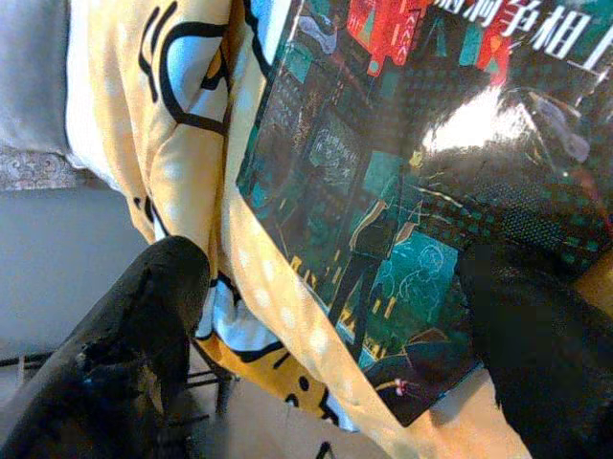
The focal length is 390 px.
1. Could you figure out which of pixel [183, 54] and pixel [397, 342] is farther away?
Pixel [183, 54].
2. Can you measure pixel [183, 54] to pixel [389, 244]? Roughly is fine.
Roughly 14cm.
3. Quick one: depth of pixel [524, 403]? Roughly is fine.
7cm.
